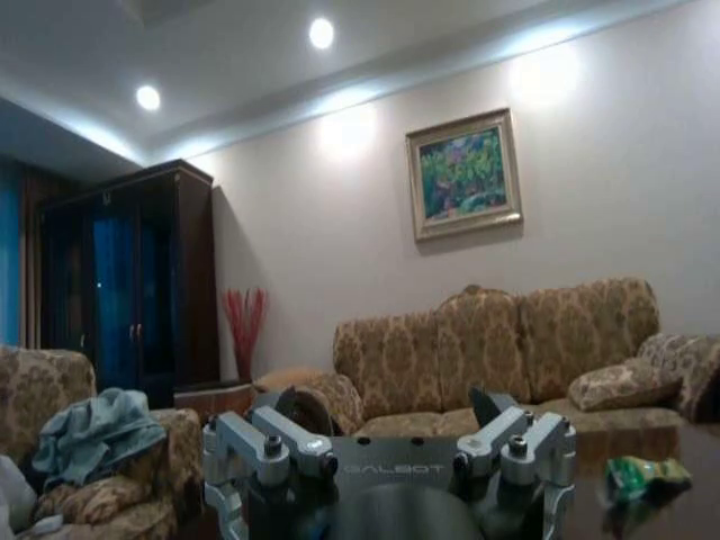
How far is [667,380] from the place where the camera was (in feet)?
5.413

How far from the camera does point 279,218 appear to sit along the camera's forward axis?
3157mm

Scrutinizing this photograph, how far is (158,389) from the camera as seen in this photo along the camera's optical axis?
2889 millimetres

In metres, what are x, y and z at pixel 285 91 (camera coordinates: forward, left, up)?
(3.155, 0.682, 1.205)

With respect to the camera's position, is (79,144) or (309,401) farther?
(79,144)

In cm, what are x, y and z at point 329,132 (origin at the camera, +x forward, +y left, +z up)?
(310.5, 29.6, 92.5)

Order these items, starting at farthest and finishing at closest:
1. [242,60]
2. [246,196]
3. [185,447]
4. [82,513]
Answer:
[246,196] > [242,60] > [185,447] > [82,513]

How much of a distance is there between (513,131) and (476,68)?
1.588 feet

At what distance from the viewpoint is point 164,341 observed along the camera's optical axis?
9.621 ft

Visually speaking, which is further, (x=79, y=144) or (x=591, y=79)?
(x=79, y=144)

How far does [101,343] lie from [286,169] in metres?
1.909

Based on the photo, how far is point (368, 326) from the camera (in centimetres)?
260.3

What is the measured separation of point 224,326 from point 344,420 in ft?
5.292

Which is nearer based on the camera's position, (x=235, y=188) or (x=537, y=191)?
(x=537, y=191)

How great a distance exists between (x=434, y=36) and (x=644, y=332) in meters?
2.093

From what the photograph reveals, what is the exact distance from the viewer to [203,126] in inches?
132.82

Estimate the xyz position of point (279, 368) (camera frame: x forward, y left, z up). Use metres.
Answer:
(3.048, 0.704, -0.573)

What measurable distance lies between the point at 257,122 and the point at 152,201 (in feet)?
3.334

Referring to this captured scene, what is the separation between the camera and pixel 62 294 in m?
3.228

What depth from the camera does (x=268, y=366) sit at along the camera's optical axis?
120.86 inches

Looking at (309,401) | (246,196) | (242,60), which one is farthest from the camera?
(246,196)

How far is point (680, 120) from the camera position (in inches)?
96.16

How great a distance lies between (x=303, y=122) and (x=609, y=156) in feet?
7.766
